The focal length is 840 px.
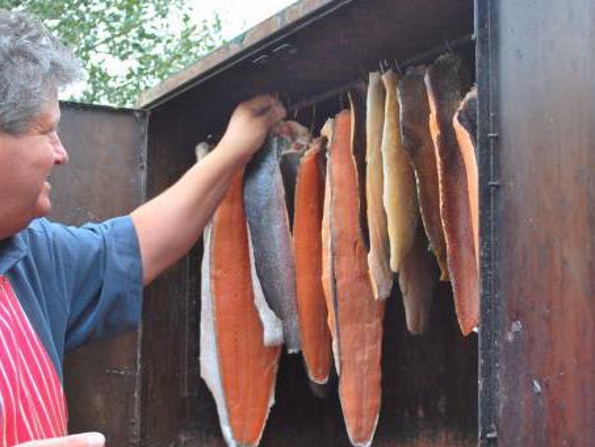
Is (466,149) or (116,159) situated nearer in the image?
(466,149)

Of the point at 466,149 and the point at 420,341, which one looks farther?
the point at 420,341

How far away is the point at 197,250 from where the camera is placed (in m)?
3.68

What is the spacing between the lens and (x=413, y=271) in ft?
9.04

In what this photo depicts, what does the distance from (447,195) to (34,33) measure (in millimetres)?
1191

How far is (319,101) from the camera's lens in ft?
11.4

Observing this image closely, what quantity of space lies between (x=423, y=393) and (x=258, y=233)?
0.96 m

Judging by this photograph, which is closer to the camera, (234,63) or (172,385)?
(234,63)

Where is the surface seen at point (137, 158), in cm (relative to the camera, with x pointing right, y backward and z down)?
(-68, -356, -27)

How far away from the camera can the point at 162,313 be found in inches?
139

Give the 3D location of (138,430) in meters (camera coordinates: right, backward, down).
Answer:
(-0.64, -3.37, 0.83)

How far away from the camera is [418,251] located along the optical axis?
2809 millimetres

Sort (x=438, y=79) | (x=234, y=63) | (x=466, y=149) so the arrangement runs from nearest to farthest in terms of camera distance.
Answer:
1. (x=466, y=149)
2. (x=438, y=79)
3. (x=234, y=63)

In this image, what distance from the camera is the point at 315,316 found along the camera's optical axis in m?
3.13

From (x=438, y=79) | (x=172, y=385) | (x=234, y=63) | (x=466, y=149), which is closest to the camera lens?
(x=466, y=149)

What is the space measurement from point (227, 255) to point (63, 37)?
635 centimetres

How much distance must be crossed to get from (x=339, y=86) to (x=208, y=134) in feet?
2.23

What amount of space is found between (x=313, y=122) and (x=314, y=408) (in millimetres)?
1330

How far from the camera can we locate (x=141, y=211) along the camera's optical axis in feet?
9.09

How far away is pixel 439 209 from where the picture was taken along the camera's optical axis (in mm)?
2558

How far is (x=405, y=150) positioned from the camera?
2625 mm

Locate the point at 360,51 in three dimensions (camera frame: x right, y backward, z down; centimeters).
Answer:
(22, -296, -60)

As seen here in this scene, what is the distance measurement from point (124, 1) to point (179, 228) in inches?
284
